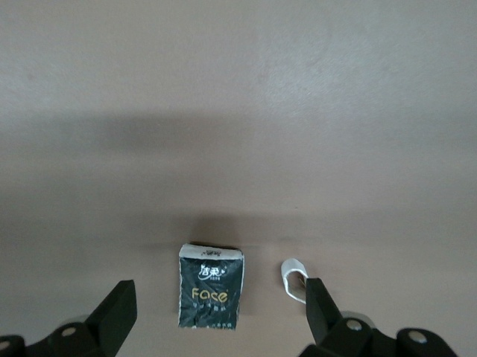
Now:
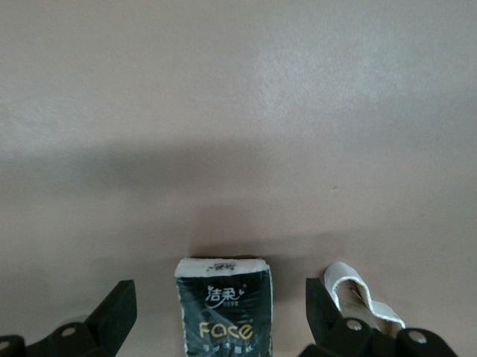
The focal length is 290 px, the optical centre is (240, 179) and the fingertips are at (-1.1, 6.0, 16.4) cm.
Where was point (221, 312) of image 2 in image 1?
[207, 283]
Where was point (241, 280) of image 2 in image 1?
[224, 264]
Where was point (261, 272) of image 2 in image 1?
[238, 260]
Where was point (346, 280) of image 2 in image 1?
[295, 271]
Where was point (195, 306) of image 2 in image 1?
[191, 276]
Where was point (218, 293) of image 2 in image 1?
[207, 270]
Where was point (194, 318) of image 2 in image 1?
[189, 285]
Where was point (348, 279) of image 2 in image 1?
[296, 270]
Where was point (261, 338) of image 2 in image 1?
[232, 302]
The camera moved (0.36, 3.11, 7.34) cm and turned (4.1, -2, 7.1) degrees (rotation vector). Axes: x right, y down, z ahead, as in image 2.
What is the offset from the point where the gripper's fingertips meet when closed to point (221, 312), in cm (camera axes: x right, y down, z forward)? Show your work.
Same point in image 1: (207, 283)
Lens distortion: small, but the point shifts too little to triangulate reliably
Estimated depth ≈ 15.6 cm
Right of the camera = (x − centre x) × depth / focal length = (221 − 240) × 15.6 / 290 = -1.0 cm
Down from the camera = (y − centre y) × depth / focal length = (312 − 179) × 15.6 / 290 = 7.2 cm
Offset = (right, down, depth) − fingertips = (-1.0, 7.2, 15.6) − (-1.1, 6.0, 16.4) = (0.1, 1.2, -0.8) cm
Would closing now pinch that exact spot? maybe
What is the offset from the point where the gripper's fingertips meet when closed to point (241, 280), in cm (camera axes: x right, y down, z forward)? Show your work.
Same point in image 1: (224, 264)
Lens distortion: small
Without the rotation = (224, 264) rotated by (-4.1, 2, -7.1) degrees = (246, 288)
Disparity in y = 288 − 280 = 8 px, too small to triangulate
Estimated depth ≈ 15.6 cm
Right of the camera = (x − centre x) × depth / focal length = (241 − 240) × 15.6 / 290 = 0.1 cm
Down from the camera = (y − centre y) × depth / focal length = (280 − 179) × 15.6 / 290 = 5.4 cm
Offset = (right, down, depth) − fingertips = (0.1, 5.4, 15.6) − (-1.1, 6.0, 16.4) = (1.2, -0.6, -0.8) cm
Would closing now pinch that exact spot? yes
